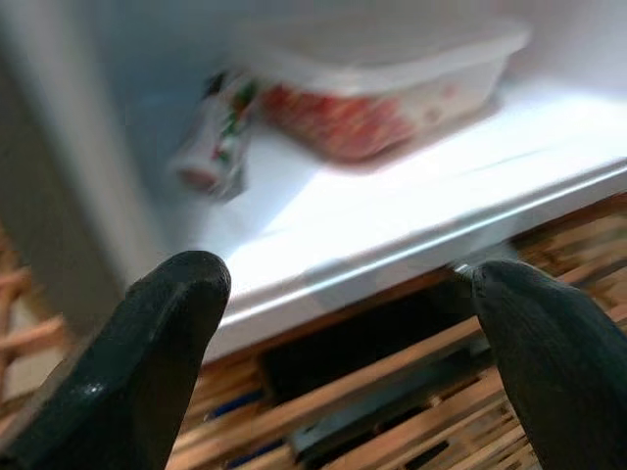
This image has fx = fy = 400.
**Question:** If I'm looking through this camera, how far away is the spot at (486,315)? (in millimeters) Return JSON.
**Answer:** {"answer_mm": 94}

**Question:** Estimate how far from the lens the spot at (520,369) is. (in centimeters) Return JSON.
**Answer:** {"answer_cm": 7.9}

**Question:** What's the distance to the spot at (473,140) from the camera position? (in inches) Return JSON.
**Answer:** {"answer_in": 11.0}

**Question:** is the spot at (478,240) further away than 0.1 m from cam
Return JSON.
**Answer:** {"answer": true}

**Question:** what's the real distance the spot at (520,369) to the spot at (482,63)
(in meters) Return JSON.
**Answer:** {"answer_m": 0.238}

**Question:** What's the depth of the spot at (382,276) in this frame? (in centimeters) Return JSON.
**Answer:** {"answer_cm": 20.6}

